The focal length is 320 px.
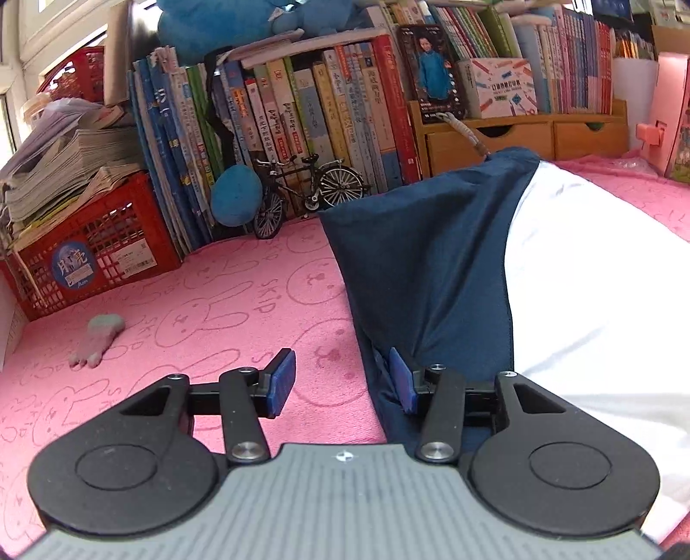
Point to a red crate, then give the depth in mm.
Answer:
(95, 250), 367 mm

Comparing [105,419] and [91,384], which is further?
[91,384]

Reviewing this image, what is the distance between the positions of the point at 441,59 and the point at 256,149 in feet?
1.012

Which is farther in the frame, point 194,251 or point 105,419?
point 194,251

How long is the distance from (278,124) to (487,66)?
0.318 m

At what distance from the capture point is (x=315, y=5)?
0.327 m

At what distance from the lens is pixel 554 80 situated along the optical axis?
38.7 cm

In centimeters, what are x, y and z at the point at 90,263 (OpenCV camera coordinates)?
(-37.7, -2.3, 37.2)

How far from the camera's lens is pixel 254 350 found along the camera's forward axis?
21.9 centimetres

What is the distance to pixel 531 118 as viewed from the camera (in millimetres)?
401

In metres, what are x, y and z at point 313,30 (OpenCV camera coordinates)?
(-0.042, -0.346, 0.349)

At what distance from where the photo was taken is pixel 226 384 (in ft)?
0.299

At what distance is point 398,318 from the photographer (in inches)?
6.50

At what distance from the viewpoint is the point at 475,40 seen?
39.6 centimetres

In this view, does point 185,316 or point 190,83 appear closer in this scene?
point 185,316

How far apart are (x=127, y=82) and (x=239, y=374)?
41.0cm

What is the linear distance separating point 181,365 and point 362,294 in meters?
0.154

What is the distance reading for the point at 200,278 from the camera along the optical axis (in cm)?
34.9
